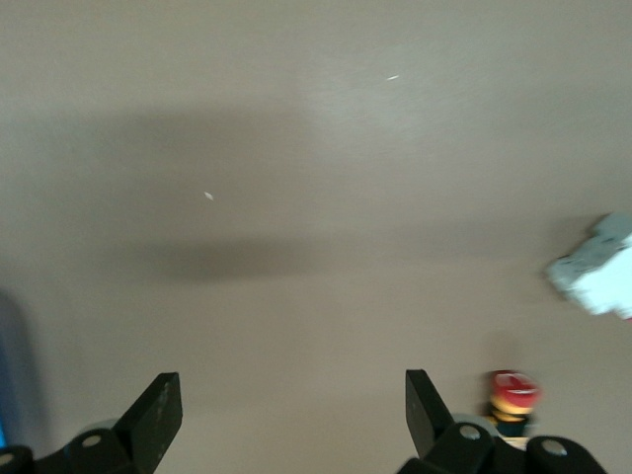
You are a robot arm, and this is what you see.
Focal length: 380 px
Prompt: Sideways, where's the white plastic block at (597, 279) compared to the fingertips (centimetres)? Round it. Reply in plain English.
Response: Taken left-right from the claw, the white plastic block at (597, 279) is located 24 centimetres to the right.

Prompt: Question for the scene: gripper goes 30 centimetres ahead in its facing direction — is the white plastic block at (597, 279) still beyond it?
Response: Nope

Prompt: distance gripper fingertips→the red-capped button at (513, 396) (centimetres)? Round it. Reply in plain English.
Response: The gap from the gripper tips to the red-capped button at (513, 396) is around 27 centimetres.

